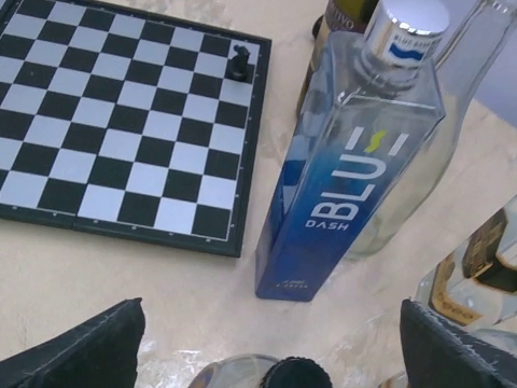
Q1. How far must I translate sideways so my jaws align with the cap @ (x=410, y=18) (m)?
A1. right 0.059

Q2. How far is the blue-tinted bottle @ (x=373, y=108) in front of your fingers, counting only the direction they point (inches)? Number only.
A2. 4.5

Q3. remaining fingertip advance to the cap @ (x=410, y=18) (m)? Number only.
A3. 0.126

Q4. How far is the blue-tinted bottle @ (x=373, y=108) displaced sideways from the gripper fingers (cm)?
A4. right 4.6

